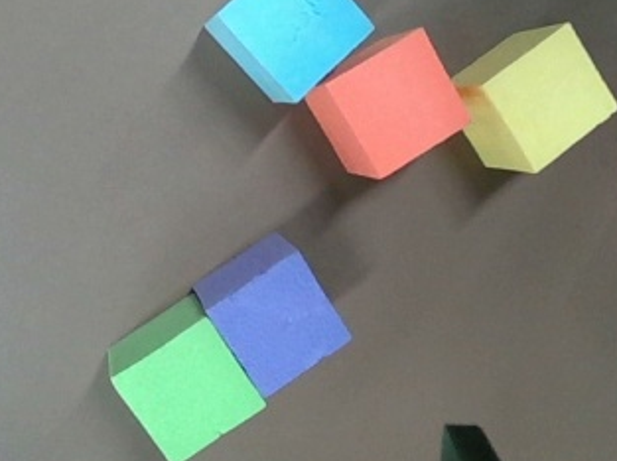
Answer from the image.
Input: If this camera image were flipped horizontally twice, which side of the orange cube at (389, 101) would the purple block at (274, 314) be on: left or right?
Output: left
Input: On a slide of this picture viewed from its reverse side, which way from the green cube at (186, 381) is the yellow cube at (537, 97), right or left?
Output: left
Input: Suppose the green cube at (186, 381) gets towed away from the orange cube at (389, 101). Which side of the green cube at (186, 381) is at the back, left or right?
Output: right
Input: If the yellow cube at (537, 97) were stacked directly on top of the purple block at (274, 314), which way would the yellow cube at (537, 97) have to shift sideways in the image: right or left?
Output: left
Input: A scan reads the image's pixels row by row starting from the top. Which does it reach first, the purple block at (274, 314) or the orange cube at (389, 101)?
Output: the orange cube
